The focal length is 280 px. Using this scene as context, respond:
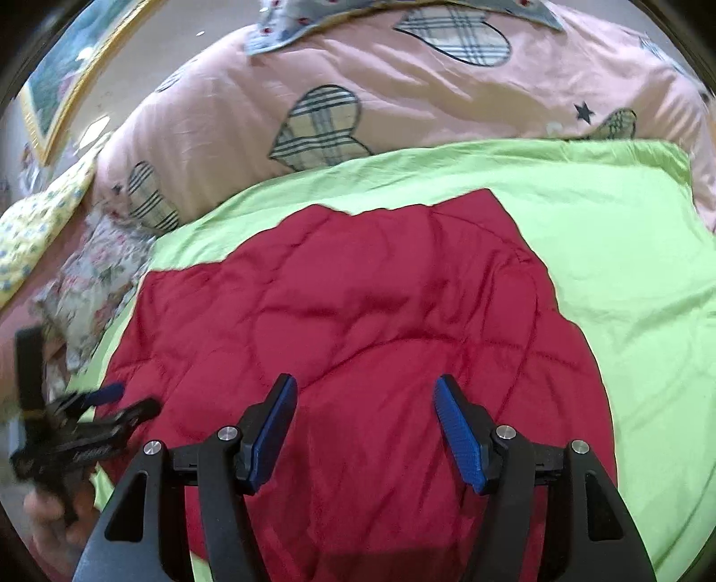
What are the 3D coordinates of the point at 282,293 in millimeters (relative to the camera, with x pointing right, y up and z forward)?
(-49, 7, 163)

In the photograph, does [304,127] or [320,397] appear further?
[304,127]

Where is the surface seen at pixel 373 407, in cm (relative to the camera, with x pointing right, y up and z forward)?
(0.5, -4.6, 11.7)

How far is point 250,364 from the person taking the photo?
144mm

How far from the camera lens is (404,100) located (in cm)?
35.0

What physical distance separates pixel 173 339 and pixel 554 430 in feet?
0.883

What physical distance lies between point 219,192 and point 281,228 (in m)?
0.411

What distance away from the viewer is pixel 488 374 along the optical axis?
0.384 feet

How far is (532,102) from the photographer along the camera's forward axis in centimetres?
29.6

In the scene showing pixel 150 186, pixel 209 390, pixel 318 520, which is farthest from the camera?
pixel 150 186

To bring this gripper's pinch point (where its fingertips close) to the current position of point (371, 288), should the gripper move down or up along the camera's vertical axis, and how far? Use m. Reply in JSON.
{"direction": "up", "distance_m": 0.046}

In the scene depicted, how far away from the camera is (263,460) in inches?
2.73

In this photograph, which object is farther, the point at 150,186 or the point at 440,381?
the point at 150,186

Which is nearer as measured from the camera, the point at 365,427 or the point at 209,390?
the point at 365,427

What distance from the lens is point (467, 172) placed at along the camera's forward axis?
36.8cm

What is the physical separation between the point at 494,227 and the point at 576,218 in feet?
0.634

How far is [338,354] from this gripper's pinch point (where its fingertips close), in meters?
0.020

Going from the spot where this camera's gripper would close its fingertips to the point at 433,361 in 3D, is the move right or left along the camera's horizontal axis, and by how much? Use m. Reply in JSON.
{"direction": "right", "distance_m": 0.034}

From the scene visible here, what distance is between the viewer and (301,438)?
0.375ft

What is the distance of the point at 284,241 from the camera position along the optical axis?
7.31 inches

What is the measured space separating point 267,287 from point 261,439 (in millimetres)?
114

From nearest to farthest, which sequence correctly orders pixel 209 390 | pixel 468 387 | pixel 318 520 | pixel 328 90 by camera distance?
pixel 318 520
pixel 468 387
pixel 209 390
pixel 328 90

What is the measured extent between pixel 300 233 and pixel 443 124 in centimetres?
35.9

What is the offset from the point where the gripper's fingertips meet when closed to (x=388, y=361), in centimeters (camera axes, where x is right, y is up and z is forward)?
(1.2, 0.9, 0.4)

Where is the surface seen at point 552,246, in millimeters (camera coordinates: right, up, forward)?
(207, 64, 242)

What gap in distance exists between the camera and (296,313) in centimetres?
15.4
